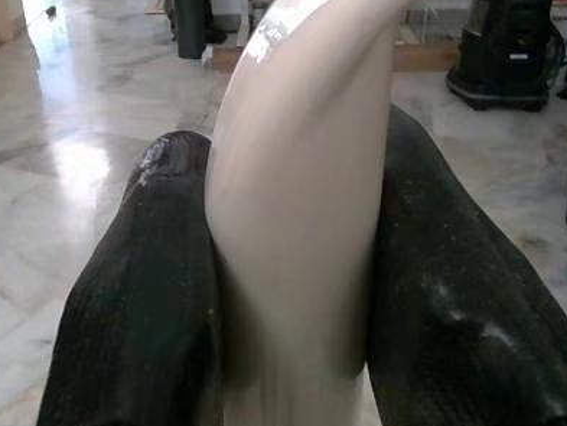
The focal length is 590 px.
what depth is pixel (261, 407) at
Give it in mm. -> About 77 mm from the camera.
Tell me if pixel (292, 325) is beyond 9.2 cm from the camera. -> Nope
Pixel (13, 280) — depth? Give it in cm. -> About 118.5 cm.
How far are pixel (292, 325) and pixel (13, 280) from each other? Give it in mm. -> I'd say 1257 mm.
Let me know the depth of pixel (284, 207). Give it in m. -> It's 0.061 m away.
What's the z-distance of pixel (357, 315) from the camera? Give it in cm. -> Pixel (357, 315) sits about 7.4 cm away.
